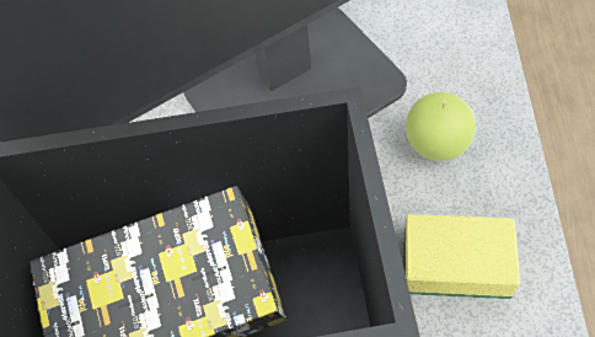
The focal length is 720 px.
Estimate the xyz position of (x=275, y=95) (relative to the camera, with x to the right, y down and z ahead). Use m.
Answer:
(-0.024, -0.083, 0.819)

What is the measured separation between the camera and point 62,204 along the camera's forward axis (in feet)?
2.033

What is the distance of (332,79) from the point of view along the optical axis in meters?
0.824

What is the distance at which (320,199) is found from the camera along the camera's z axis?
2.227ft

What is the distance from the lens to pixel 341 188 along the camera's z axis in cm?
66.6

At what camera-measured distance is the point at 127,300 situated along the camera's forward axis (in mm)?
561

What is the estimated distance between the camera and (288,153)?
60.1cm

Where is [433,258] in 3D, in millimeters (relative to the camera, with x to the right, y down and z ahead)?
(126, 84, 675)

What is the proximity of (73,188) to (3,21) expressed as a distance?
0.144 m

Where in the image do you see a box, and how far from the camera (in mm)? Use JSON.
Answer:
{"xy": [156, 289], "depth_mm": 561}

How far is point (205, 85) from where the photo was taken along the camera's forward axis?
2.732 feet

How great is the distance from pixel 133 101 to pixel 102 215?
4.43 inches

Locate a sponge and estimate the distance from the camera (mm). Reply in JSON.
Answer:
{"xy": [461, 256], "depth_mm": 674}

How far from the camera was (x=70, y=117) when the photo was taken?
2.142 ft
